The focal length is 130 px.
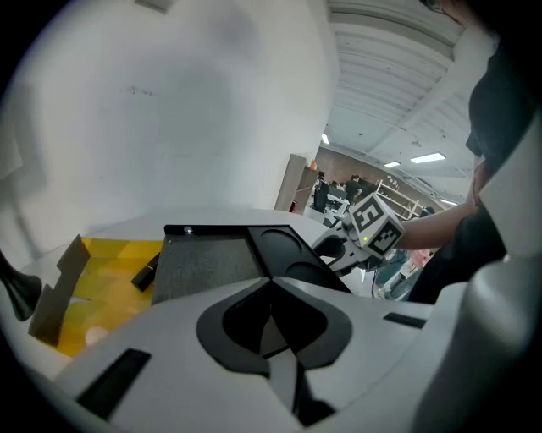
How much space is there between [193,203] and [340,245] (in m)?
0.468

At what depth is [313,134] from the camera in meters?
1.224

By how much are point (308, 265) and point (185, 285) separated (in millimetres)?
182

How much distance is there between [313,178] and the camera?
1445 mm

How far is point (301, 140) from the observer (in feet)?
3.321

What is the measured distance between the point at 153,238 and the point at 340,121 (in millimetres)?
4144

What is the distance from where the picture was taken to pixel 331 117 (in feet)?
8.960

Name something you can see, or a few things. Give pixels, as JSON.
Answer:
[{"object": "small black tube", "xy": [146, 271]}]

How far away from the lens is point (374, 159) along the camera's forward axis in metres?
3.684

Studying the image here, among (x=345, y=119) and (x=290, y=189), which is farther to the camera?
(x=345, y=119)

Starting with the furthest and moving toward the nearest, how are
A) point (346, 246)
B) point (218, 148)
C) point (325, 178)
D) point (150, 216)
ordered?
1. point (325, 178)
2. point (218, 148)
3. point (150, 216)
4. point (346, 246)

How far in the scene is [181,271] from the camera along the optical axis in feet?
0.452

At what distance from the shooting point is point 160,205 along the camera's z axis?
12.20 inches

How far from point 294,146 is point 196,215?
2.933 feet

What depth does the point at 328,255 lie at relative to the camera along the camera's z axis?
288 mm

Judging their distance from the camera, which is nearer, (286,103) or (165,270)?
(165,270)

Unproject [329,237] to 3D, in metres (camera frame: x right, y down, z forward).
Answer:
(0.135, 0.051, 0.271)

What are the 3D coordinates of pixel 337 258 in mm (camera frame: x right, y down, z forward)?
(132, 85, 226)
